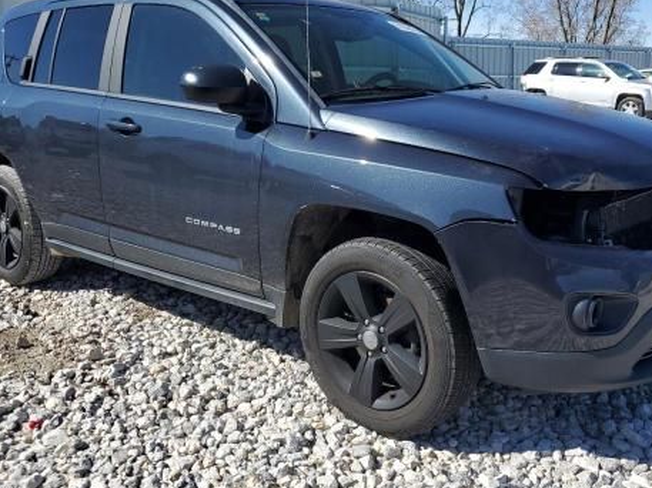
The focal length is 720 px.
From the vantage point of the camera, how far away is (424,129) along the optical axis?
9.13 feet

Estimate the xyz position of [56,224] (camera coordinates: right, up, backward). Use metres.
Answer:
(-1.60, 0.12, -4.34)

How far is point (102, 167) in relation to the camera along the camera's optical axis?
12.6ft

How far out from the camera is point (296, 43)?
3387mm

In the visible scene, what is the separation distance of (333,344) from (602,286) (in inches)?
44.9

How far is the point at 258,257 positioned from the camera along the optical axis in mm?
3224

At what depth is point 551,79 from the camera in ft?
60.5

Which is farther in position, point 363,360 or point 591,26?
point 591,26

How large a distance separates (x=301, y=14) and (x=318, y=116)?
917mm

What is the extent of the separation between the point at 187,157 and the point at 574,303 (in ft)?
6.14

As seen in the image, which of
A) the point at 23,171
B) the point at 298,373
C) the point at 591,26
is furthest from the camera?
the point at 591,26

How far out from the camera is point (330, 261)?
9.75ft

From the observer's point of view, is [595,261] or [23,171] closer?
[595,261]

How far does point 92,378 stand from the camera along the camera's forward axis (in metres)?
3.61

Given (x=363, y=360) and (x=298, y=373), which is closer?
(x=363, y=360)

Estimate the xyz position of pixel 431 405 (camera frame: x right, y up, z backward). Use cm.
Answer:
(41, -62, -277)

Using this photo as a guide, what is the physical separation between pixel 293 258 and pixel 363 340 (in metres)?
0.48

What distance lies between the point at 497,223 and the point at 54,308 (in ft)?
10.2

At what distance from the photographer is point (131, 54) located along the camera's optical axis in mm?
3829

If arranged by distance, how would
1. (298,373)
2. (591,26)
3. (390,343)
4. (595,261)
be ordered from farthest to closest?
(591,26), (298,373), (390,343), (595,261)

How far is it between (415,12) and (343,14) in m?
13.3

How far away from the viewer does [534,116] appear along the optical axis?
304cm

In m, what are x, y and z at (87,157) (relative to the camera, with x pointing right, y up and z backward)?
(-1.29, 0.47, -3.93)
